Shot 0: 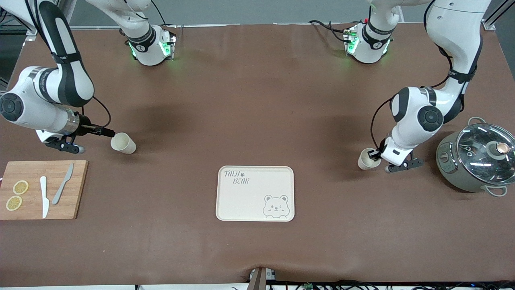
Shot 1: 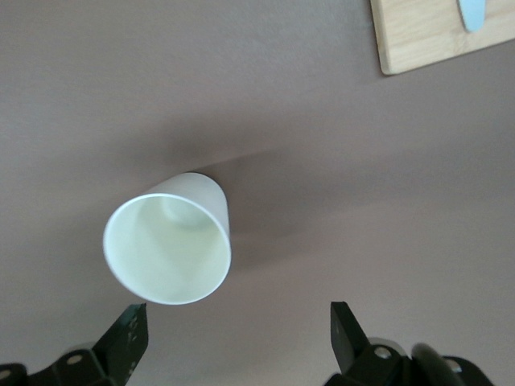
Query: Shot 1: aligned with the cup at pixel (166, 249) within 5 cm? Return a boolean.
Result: false
